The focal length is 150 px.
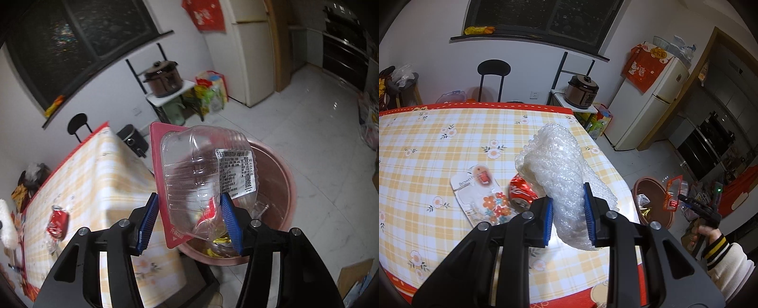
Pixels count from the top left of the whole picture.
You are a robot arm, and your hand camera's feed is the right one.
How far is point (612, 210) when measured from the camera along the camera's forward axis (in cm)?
8.0

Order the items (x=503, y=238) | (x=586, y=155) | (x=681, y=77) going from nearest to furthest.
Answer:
(x=503, y=238) → (x=586, y=155) → (x=681, y=77)

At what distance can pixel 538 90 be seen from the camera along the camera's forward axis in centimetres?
140.3

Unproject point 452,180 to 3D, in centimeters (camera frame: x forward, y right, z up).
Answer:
(26.4, -28.2, -6.9)

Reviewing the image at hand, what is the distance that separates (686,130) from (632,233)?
3.388 meters

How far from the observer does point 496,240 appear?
0.060 meters

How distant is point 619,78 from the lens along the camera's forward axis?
1647 mm

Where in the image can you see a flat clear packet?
(479,192)

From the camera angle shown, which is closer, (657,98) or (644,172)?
(657,98)

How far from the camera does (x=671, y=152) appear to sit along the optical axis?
99.24 inches

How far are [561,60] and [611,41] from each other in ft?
2.029

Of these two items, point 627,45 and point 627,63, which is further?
point 627,63

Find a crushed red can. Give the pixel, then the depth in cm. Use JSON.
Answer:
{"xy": [521, 192], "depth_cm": 29.1}

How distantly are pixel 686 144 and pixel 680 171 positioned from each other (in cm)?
65.8

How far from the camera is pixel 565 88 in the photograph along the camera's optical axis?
1505mm

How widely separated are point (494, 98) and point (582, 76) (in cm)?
86.0

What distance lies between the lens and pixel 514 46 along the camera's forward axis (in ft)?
3.030

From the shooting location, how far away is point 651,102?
1.260 meters

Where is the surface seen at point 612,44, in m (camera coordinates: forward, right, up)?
(1.224, 0.476, 1.170)
